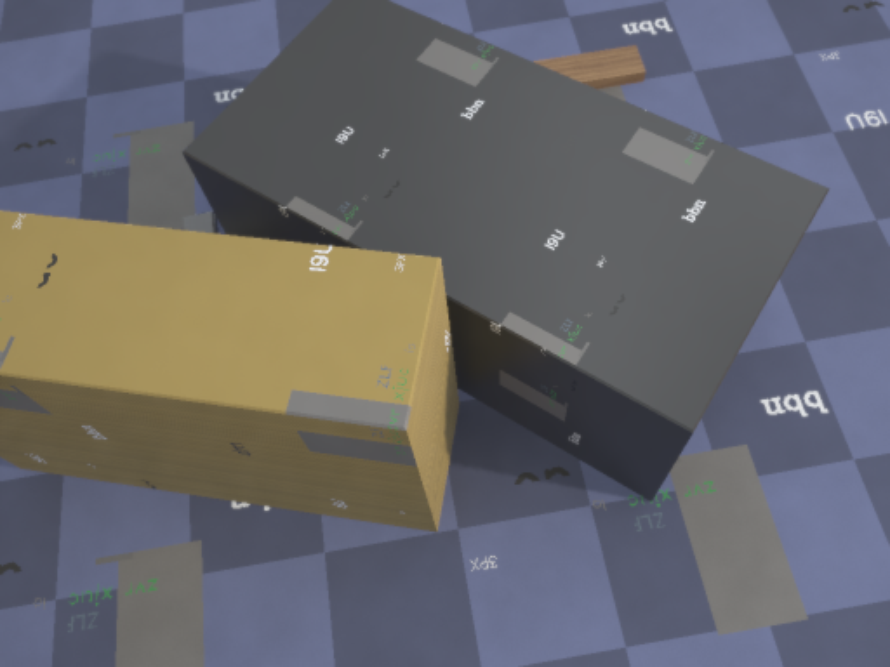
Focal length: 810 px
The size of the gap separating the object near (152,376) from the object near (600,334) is 6mm.
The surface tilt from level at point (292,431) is 90°.
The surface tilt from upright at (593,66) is 90°.
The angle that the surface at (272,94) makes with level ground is 0°.
